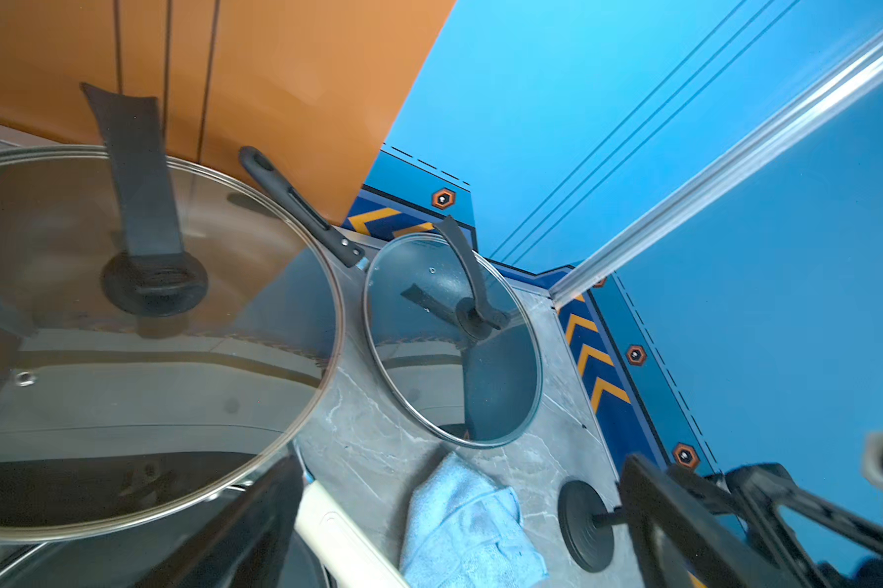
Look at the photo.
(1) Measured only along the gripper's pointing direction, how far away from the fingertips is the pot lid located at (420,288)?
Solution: around 39.5 centimeters
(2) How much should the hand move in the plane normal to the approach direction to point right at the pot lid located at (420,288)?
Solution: left 6.8 centimeters and down 14.7 centimeters
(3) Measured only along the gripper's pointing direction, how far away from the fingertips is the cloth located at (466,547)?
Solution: around 16.6 centimeters
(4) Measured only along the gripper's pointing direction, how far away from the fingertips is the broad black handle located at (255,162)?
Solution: around 31.8 centimeters
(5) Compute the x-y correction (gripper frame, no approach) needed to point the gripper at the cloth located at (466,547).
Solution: right 0.3 centimeters and down 36.6 centimeters
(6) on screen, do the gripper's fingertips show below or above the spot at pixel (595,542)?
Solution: above
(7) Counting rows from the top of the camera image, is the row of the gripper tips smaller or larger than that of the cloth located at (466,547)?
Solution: smaller
